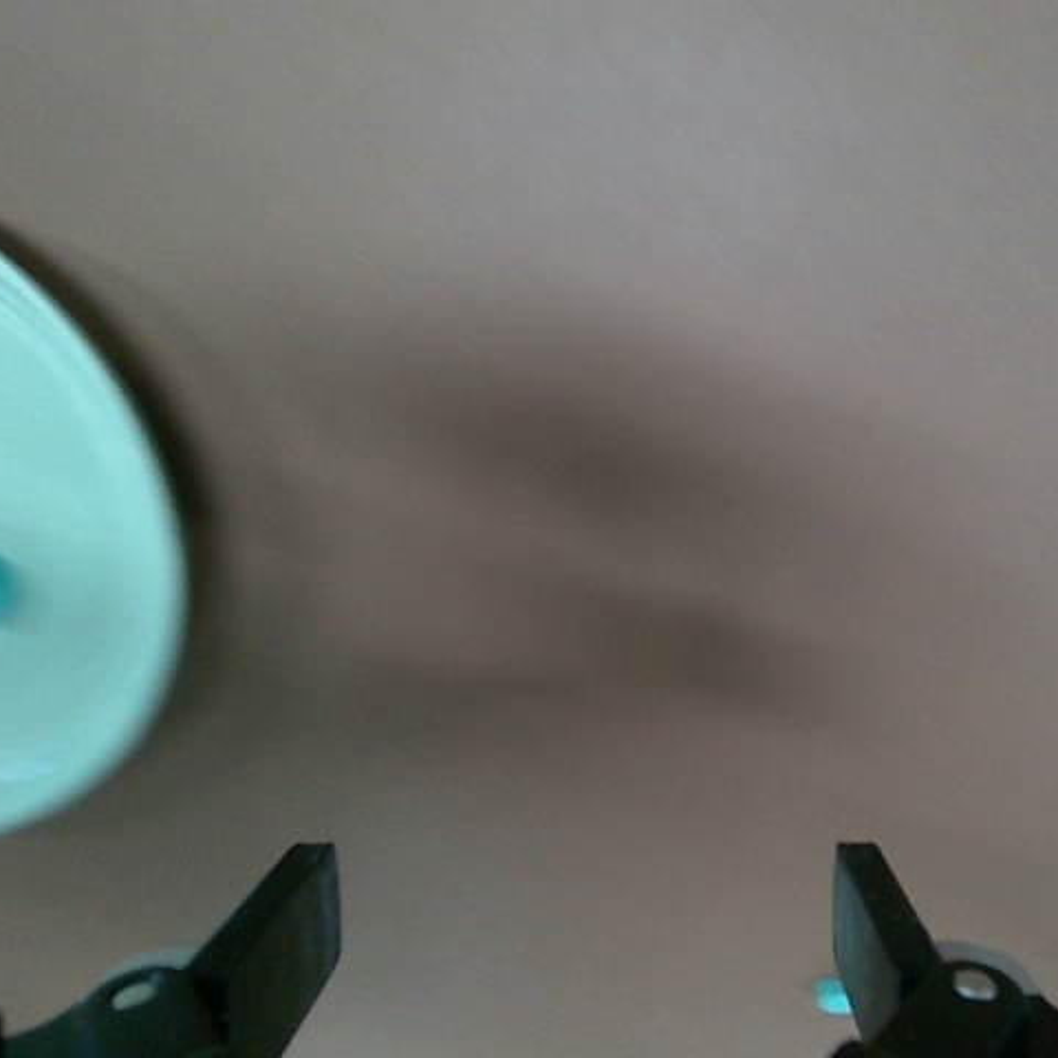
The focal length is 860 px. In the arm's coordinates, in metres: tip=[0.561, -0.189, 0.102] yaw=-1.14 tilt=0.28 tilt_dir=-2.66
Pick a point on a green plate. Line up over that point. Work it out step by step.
Green plate: pixel (49, 490)
Going straight down, the gripper lands at: (601, 615)
Error right in the image ≈ -0.155 m
Error up in the image ≈ 0.047 m
Image right, in the arm's axes = (cos(yaw), sin(yaw)) = (cos(-1.14), sin(-1.14)) = (0.418, -0.909)
Image up, in the arm's axes = (-sin(yaw), cos(yaw)) = (0.909, 0.418)
Move = error right × image right + error up × image up = -0.155 × (0.418, -0.909) + 0.047 × (0.909, 0.418) = (-0.022, 0.161) m
Goal = tip + move = (0.561, -0.189) + (-0.022, 0.161) = (0.539, -0.028) m
Length of the move = √((-0.022)² + 0.161²) = 0.162 m
Lined up before the move (within 0.02 m)? 0.162 ≥ 0.02, so no
